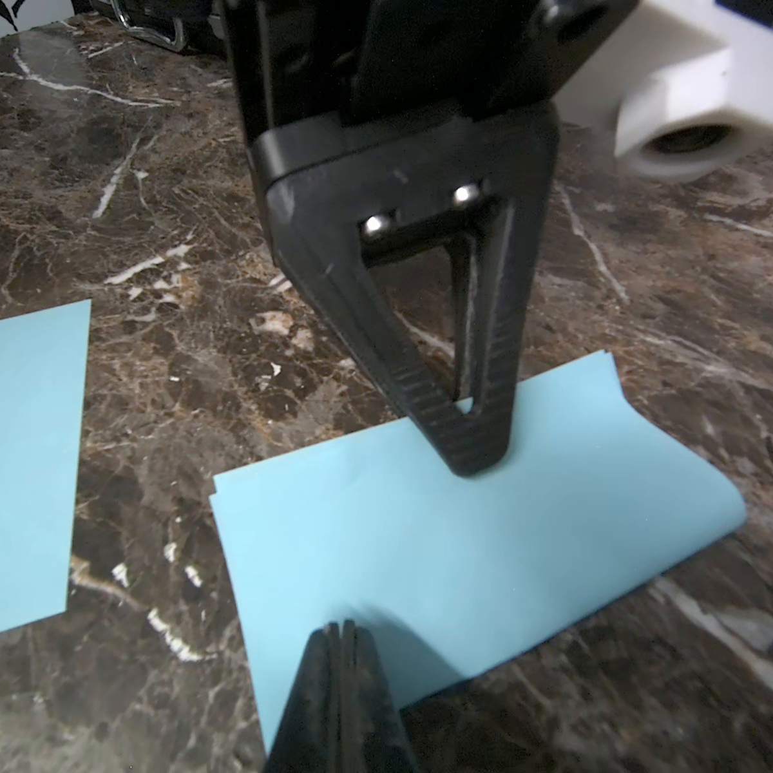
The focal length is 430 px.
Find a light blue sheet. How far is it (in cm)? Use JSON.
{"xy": [466, 567], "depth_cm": 10.7}
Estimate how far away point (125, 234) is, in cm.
20.7
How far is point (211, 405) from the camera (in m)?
0.14
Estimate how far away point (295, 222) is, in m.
0.09
